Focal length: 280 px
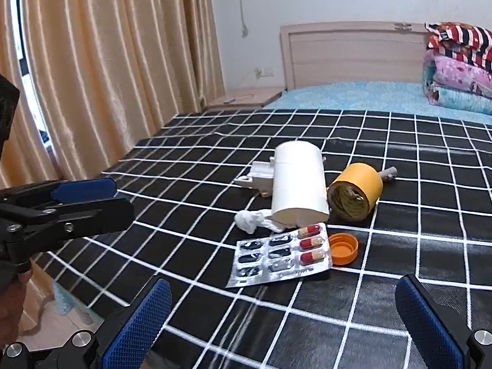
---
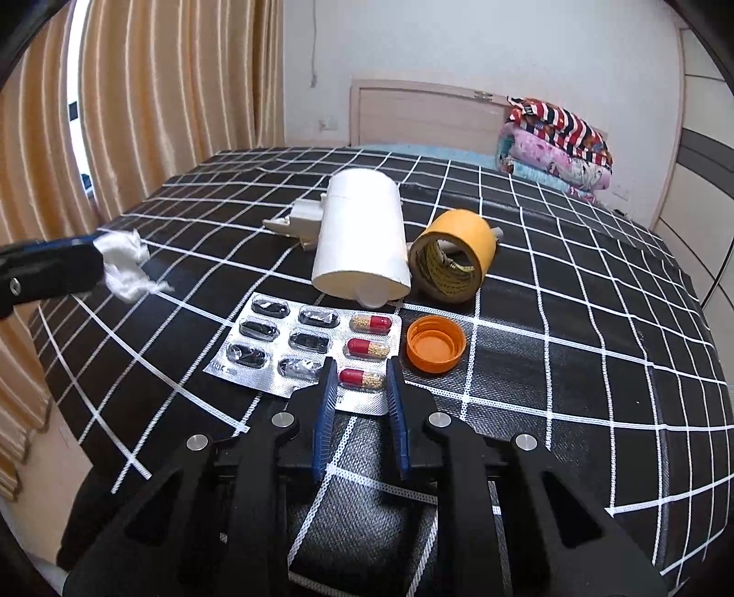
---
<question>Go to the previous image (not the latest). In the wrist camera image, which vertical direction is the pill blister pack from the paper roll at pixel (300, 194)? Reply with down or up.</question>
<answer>down</answer>
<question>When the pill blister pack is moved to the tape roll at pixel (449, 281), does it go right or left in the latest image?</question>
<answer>right</answer>
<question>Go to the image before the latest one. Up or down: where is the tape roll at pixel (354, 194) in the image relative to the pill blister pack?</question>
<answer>up</answer>
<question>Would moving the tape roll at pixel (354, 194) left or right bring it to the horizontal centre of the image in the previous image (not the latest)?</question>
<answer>left</answer>
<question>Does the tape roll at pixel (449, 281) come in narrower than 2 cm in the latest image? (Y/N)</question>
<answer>N</answer>
